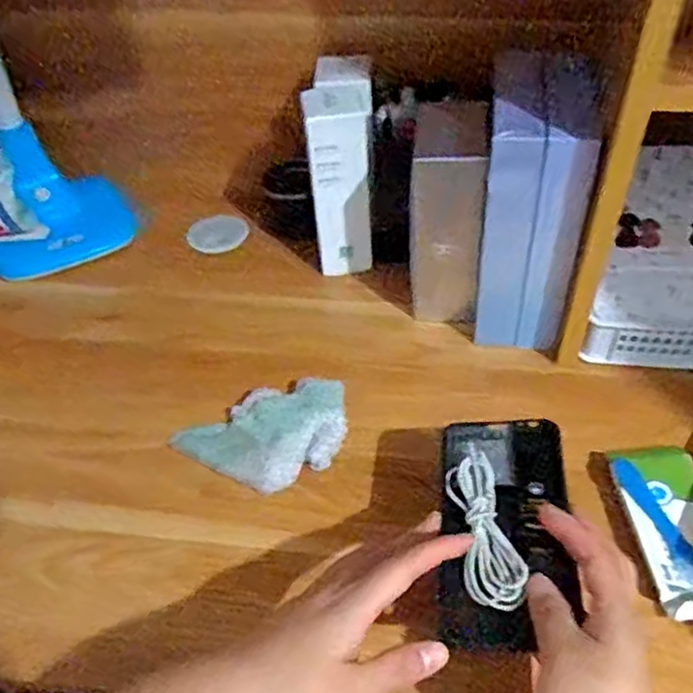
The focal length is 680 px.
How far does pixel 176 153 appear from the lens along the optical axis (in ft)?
2.544

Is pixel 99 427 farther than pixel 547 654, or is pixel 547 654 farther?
pixel 99 427

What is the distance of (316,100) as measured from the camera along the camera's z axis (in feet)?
1.934

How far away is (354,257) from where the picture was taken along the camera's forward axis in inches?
26.76

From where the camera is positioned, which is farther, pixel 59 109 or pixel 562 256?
pixel 59 109

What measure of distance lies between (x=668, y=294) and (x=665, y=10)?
9.84 inches

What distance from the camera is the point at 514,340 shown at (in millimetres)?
600

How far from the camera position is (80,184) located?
76.5 cm

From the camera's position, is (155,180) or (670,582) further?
(155,180)

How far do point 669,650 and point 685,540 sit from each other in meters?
0.076

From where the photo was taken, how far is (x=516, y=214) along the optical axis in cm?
51.9

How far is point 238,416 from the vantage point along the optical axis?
0.567m

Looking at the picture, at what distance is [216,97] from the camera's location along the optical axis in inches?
29.82

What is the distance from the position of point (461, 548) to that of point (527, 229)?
26.5 cm

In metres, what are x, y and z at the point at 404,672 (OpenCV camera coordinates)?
(0.029, 0.165, 0.331)

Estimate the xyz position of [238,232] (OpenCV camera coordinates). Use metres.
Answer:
(-0.118, -0.123, 0.775)

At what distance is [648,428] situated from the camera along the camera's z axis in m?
0.544

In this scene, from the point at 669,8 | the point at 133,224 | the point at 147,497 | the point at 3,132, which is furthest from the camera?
the point at 133,224

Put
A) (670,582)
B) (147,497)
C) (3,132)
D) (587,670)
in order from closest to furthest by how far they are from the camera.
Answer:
(587,670) < (670,582) < (147,497) < (3,132)

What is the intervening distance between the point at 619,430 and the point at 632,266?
138mm

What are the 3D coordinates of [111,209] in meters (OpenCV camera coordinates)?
(-0.256, -0.147, 0.776)

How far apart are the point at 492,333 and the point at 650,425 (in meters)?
0.152

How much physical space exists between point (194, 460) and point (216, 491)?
3.8 centimetres
